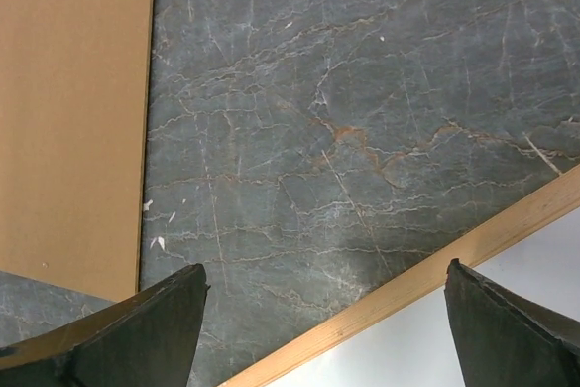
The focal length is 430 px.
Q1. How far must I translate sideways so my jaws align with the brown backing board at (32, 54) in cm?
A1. From here, 20.3 cm to the left.

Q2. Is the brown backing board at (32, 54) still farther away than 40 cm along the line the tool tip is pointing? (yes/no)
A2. No.

